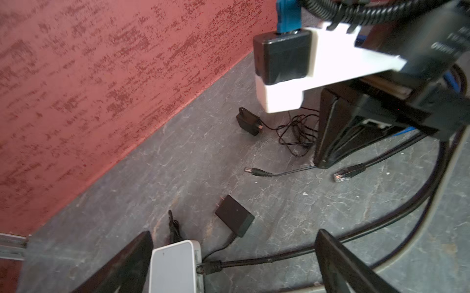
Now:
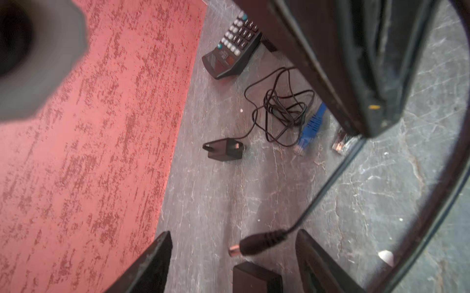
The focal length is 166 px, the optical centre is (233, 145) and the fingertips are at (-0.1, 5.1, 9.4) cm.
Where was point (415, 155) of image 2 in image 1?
[370, 206]
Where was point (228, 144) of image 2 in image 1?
[256, 121]
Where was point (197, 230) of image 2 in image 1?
[197, 159]
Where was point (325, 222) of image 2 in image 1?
[301, 207]
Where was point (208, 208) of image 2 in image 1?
[216, 152]
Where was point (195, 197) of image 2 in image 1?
[207, 137]
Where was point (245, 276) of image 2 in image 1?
[235, 203]
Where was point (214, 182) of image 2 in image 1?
[232, 138]
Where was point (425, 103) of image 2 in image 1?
[392, 188]
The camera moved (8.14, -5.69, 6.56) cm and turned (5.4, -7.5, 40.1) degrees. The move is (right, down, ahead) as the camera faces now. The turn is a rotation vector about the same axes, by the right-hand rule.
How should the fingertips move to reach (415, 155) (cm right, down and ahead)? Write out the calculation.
Same point in image 1: (370, 206)
Lens distortion: small, but non-square pixels can throw off triangulation
Estimated depth ~ 12.3 cm
Right of the camera = (x - centre x) * depth / focal length = (415 - 233) * 12.3 / 166 = 13.5 cm
Down from the camera = (y - centre y) * depth / focal length = (155 - 145) * 12.3 / 166 = 0.7 cm
From the fingertips = (right, down, depth) - fingertips = (13.5, 0.7, 12.3) - (-0.1, 5.1, 9.4) = (13.6, -4.4, 2.9) cm
Between the fingers? no
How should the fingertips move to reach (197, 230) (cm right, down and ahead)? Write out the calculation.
Same point in image 1: (197, 159)
Lens distortion: small, but non-square pixels can throw off triangulation
Estimated depth ~ 30.8 cm
Right of the camera ~ -6.6 cm
Down from the camera ~ 14.9 cm
From the fingertips = (right, down, depth) - fingertips = (-6.6, 14.9, 30.8) - (-0.1, 5.1, 9.4) = (-6.5, 9.8, 21.4) cm
Between the fingers? no
